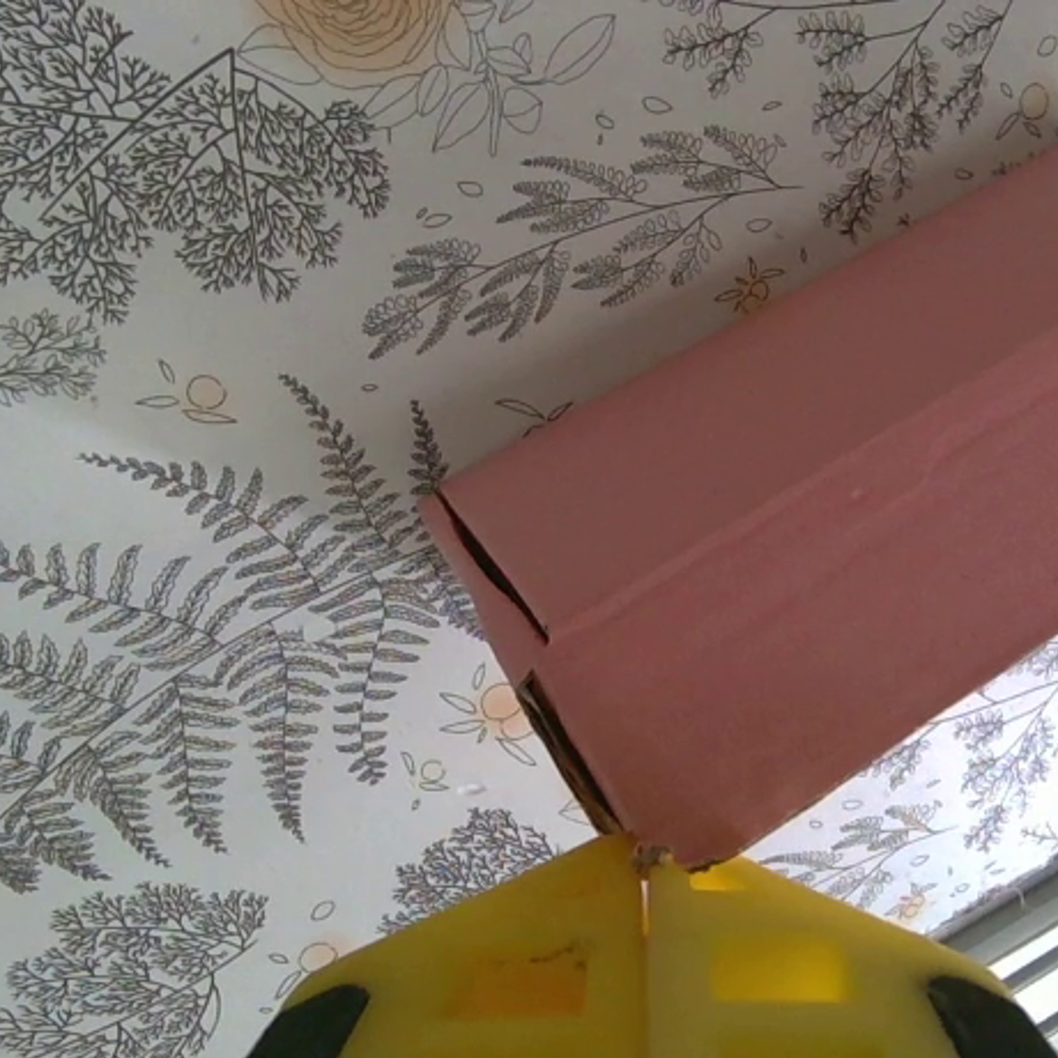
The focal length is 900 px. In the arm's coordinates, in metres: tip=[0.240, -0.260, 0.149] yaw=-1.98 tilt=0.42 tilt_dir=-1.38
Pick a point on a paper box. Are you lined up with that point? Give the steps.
Paper box: pixel (785, 546)
Going straight down, the gripper lands at: (451, 585)
Gap right in the picture ≈ 0.022 m
Gap up in the picture ≈ 0.031 m
Picture right, in the arm's axes = (cos(yaw), sin(yaw)) = (cos(-1.98), sin(-1.98)) = (-0.398, -0.917)
Picture up, in the arm's axes = (-sin(yaw), cos(yaw)) = (0.917, -0.398)
Move = gap right * picture right + gap up * picture up = 0.022 * (-0.398, -0.917) + 0.031 * (0.917, -0.398) = (0.020, -0.033) m
New position = tip + move = (0.240, -0.260) + (0.020, -0.033) = (0.260, -0.293) m
Length of the move = sqrt(0.020^2 + (-0.033)^2) = 0.039 m
Lined up (within 0.02 m)? 0.039 >= 0.02, so no
